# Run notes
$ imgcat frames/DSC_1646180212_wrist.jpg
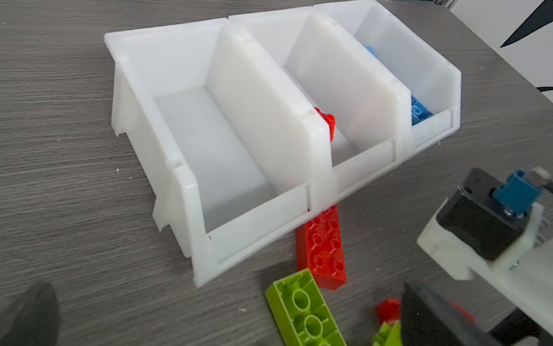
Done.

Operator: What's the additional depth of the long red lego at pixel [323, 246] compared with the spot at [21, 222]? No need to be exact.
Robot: Approx. 7 centimetres
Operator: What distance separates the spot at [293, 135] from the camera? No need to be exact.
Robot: Approx. 29 centimetres
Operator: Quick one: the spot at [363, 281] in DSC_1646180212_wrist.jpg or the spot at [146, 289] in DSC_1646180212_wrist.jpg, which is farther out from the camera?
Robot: The spot at [363, 281] in DSC_1646180212_wrist.jpg
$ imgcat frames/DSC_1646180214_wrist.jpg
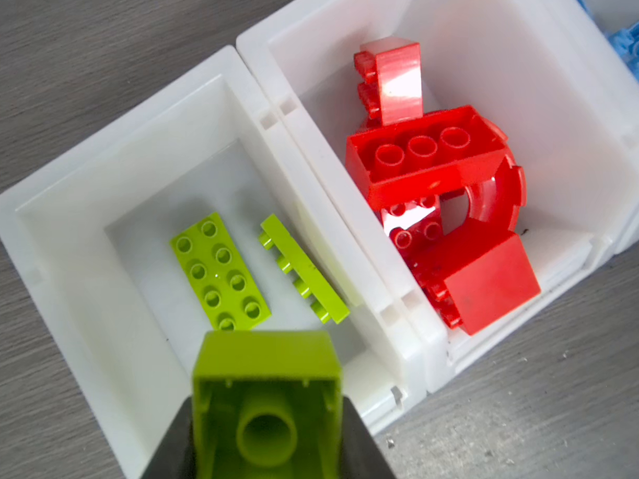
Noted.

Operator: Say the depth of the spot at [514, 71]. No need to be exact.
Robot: Approx. 18 centimetres
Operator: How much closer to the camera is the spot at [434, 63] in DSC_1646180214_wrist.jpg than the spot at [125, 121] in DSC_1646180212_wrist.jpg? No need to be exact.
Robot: 7 centimetres
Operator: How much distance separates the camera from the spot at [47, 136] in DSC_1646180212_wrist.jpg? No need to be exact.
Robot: Approx. 27 centimetres
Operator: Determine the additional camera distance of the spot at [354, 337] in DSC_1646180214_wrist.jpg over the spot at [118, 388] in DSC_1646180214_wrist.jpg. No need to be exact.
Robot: Approx. 9 centimetres
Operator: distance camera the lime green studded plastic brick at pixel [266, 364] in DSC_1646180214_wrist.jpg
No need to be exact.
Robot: Approx. 8 centimetres
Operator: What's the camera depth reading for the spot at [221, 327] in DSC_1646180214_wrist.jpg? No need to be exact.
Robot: Approx. 19 centimetres
